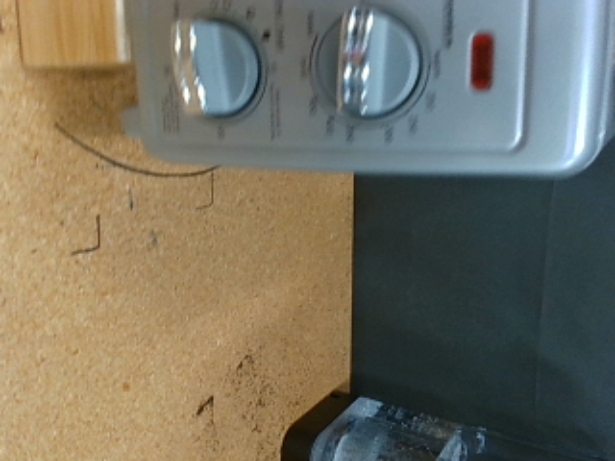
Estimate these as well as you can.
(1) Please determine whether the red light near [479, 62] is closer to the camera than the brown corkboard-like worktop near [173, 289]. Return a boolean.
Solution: True
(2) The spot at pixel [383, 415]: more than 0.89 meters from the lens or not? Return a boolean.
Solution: False
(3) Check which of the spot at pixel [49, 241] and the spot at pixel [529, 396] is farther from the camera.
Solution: The spot at pixel [529, 396].
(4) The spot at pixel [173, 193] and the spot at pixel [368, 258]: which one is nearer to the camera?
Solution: The spot at pixel [173, 193].
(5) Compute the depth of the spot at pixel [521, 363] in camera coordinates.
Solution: Approximately 0.553 meters.
